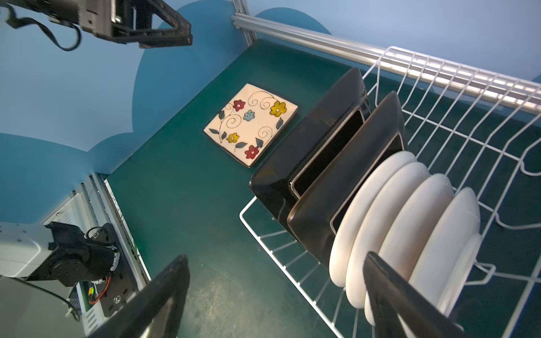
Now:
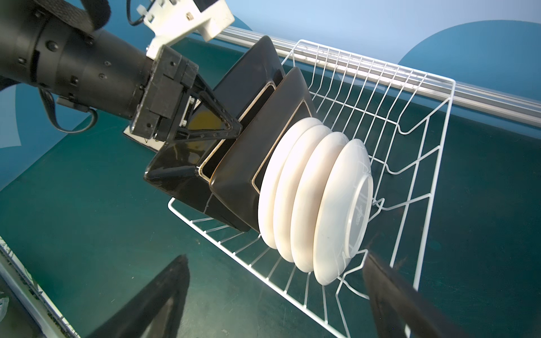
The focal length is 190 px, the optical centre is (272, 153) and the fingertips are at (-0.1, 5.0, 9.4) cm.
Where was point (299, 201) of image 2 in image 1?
[385, 258]
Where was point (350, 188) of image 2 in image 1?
[454, 246]
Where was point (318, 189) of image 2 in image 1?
[412, 247]
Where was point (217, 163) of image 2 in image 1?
[304, 189]
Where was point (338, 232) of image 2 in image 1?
[432, 297]
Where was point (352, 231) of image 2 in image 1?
[447, 295]
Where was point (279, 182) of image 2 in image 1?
[360, 229]
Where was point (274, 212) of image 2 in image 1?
[351, 260]
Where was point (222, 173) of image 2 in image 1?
[303, 206]
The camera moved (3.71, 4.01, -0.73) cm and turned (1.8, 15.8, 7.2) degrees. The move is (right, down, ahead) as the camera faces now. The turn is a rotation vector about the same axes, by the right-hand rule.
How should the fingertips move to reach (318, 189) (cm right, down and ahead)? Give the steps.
Match in image 1: (412, 247)
Lens distortion: small
With the camera's turn undone = (412, 247) rotated by (-1.8, -15.8, -7.2) degrees = (354, 227)
Disparity in y = 227 − 189 = 38 px
Pixels from centre = 227 − 153 = 74 px
Depth = (focal length × move down − pixels from centre × move ahead) ÷ disparity = (190 × 4.01 − 74 × (-0.73)) ÷ 38 = (761.9 − (-54.02)) ÷ 38 = 815.92 ÷ 38 = 21.5 cm
Right of the camera ≈ 5.3 cm
Down from the camera ≈ 3.8 cm
From the fingertips = (right, down, depth) − fingertips = (5.3, 3.8, 21.5) − (-0.1, 5.0, 9.4) = (5.4, -1.2, 12.1) cm
Between the fingers? no
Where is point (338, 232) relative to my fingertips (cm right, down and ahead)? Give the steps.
Match in image 1: (432, 297)
Lens distortion: small
With the camera's turn undone = (432, 297) rotated by (-1.8, -15.8, -7.2) degrees = (373, 265)
Disparity in x = 373 − 338 = 35 px
Pixels from centre = 373 − 272 = 101 px
Depth = (focal length × move right − pixels from centre × move ahead) ÷ disparity = (190 × 3.71 − 101 × (-0.73)) ÷ 35 = (704.9 − (-73.73)) ÷ 35 = 778.63 ÷ 35 = 22.2 cm
Right of the camera ≈ 7.8 cm
Down from the camera ≈ 8.7 cm
From the fingertips = (right, down, depth) − fingertips = (7.8, 8.7, 22.2) − (-0.1, 5.0, 9.4) = (7.9, 3.7, 12.8) cm
Between the fingers? no
